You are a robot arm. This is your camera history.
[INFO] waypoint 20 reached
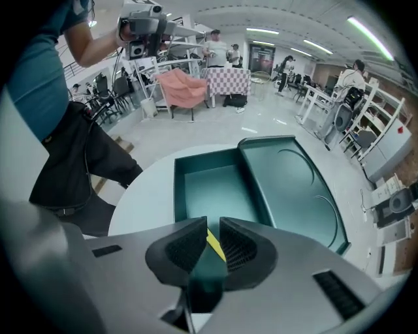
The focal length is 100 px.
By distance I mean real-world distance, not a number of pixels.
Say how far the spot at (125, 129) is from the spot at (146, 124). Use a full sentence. Going straight from the spot at (125, 129) to the spot at (146, 124) covers 0.55 m.
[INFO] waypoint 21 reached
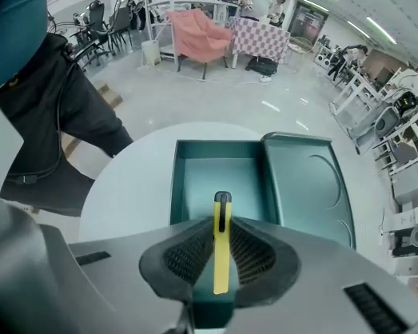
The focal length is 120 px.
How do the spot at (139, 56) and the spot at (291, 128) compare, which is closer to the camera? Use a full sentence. Comparing how far the spot at (139, 56) and the spot at (291, 128) are from the camera, the nearer is the spot at (291, 128).
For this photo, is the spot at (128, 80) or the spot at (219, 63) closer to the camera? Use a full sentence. Between the spot at (219, 63) and the spot at (128, 80), the nearer to the camera turns out to be the spot at (128, 80).
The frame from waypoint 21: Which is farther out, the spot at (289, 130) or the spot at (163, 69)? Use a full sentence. Checking the spot at (289, 130) against the spot at (163, 69), the farther from the camera turns out to be the spot at (163, 69).
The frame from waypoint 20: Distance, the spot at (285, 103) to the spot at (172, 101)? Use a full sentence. Going straight from the spot at (285, 103) to the spot at (172, 101) covers 3.74 m.
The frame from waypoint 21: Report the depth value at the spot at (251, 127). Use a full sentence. Relative to the camera, the spot at (251, 127) sits at a depth of 1.38 m.
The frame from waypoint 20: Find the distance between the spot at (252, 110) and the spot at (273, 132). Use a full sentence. As the crow flies, the spot at (252, 110) to the spot at (273, 132) is 0.89 m.
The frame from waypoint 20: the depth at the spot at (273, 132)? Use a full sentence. The estimated depth of the spot at (273, 132) from the camera is 1.70 m.
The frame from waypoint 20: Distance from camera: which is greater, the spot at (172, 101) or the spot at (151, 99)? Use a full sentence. Of the two, the spot at (172, 101) and the spot at (151, 99), the farther is the spot at (151, 99).
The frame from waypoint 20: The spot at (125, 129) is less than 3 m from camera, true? yes
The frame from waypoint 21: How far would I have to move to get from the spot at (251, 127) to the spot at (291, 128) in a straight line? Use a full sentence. The vector from the spot at (251, 127) to the spot at (291, 128) has a length of 0.62 m.
